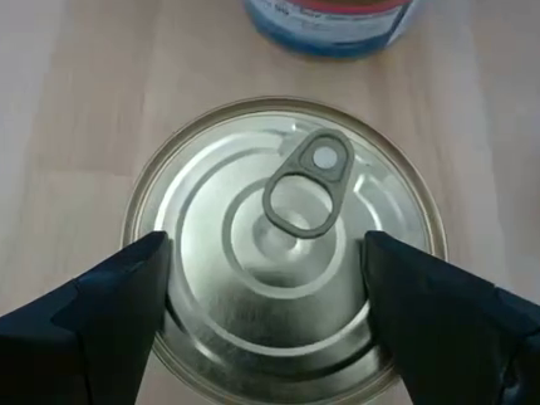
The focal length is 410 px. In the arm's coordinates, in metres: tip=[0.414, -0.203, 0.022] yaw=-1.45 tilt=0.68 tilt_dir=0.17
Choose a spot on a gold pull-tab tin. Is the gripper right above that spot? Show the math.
Gold pull-tab tin: at (289, 248)
Going straight down, the gripper lands at: (255, 254)
Error right in the image ≈ 0.009 m
Error up in the image ≈ 0.000 m
Image right, in the arm's axes = (cos(yaw), sin(yaw)) = (cos(-1.45), sin(-1.45)) = (0.121, -0.993)
Image up, in the arm's axes = (-sin(yaw), cos(yaw)) = (0.993, 0.121)
Move = error right * image right + error up * image up = 0.009 * (0.121, -0.993) + 0.000 * (0.993, 0.121) = (0.001, -0.009) m
New position = tip + move = (0.414, -0.203) + (0.001, -0.009) = (0.415, -0.212) m
Distance to move = sqrt(0.001^2 + (-0.009)^2) = 0.009 m
Lined up (within 0.02 m)? 0.009 < 0.02, so yes
